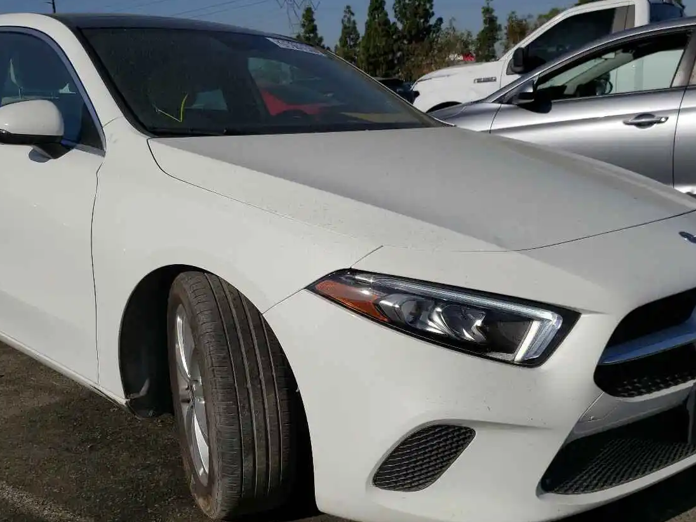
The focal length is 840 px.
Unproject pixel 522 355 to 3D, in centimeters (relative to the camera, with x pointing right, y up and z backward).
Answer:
(37, -20, -181)

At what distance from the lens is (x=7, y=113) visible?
8.33 ft

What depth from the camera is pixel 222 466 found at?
2067 mm

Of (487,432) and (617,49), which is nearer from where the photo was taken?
(487,432)

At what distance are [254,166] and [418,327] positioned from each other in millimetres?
723

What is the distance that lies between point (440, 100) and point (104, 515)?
9217 millimetres

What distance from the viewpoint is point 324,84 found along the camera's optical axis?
3.34 metres

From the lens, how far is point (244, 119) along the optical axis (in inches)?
110

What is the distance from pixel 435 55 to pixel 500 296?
40.7 meters

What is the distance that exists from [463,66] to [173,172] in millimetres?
8984

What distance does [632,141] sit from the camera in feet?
17.6

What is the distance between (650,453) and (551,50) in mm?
7904

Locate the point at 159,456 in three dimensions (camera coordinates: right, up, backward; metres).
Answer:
(-0.62, -0.64, -2.70)

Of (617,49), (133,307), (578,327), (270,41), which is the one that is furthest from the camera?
(617,49)

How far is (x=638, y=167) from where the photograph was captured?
5370 mm

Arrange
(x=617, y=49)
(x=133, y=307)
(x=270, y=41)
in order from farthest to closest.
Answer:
1. (x=617, y=49)
2. (x=270, y=41)
3. (x=133, y=307)

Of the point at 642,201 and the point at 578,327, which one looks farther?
the point at 642,201

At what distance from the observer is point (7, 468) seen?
2634mm

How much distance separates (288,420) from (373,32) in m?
47.2

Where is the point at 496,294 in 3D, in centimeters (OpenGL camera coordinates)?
(32, -7, -182)

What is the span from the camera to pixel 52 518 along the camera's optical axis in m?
2.31

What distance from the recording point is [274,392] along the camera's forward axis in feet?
6.65

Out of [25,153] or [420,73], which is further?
[420,73]
